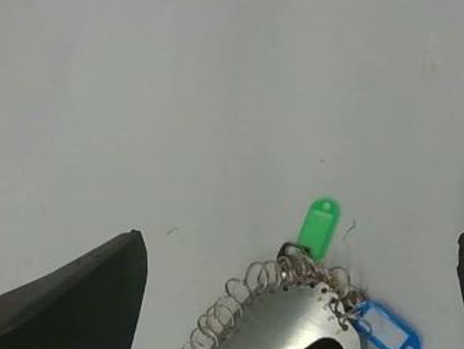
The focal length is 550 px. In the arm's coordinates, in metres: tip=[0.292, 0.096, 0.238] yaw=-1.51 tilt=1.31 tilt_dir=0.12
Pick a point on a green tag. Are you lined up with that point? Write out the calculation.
Green tag: pixel (315, 235)
Where the gripper would land if lowered vertically: (385, 342)
Error right in the image ≈ -0.045 m
Error up in the image ≈ 0.075 m
Image right, in the arm's axes = (cos(yaw), sin(yaw)) = (cos(-1.51), sin(-1.51)) = (0.061, -0.998)
Image up, in the arm's axes = (-sin(yaw), cos(yaw)) = (0.998, 0.061)
Move = error right × image right + error up × image up = -0.045 × (0.061, -0.998) + 0.075 × (0.998, 0.061) = (0.072, 0.049) m
Target = tip + move = (0.292, 0.096) + (0.072, 0.049) = (0.364, 0.145) m
Length of the move = √(0.072² + 0.049²) = 0.087 m
Lined up (within 0.02 m)? 0.087 ≥ 0.02, so no
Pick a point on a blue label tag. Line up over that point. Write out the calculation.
Blue label tag: pixel (381, 325)
Where the gripper would land if lowered vertically: (385, 342)
Error right in the image ≈ -0.001 m
Error up in the image ≈ 0.011 m
Image right, in the arm's axes = (cos(yaw), sin(yaw)) = (cos(-1.51), sin(-1.51)) = (0.061, -0.998)
Image up, in the arm's axes = (-sin(yaw), cos(yaw)) = (0.998, 0.061)
Move = error right × image right + error up × image up = -0.001 × (0.061, -0.998) + 0.011 × (0.998, 0.061) = (0.011, 0.002) m
Target = tip + move = (0.292, 0.096) + (0.011, 0.002) = (0.303, 0.098) m
Length of the move = √(0.011² + 0.002²) = 0.011 m
Lined up before the move (within 0.02 m)? 0.011 < 0.02, so yes
